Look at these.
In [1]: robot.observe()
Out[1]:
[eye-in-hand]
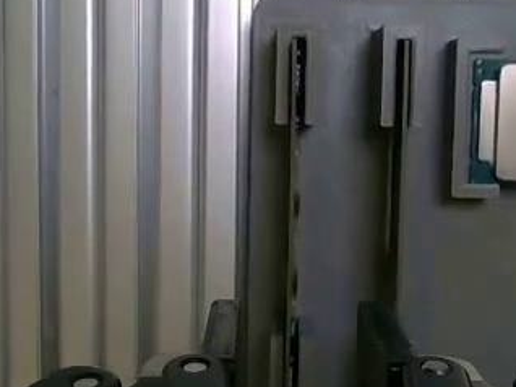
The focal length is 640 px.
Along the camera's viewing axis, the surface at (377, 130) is 10 inches out.
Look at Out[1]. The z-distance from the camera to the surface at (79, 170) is 10 inches.
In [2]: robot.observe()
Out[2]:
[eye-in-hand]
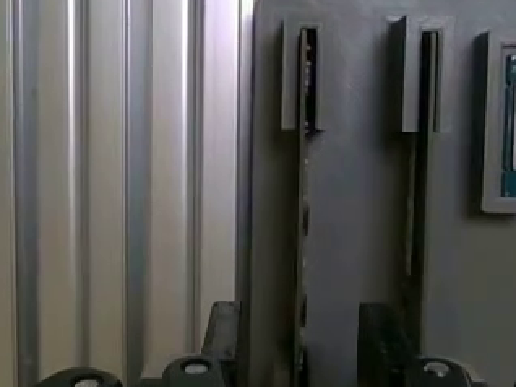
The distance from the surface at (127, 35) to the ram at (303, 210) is 3 inches.
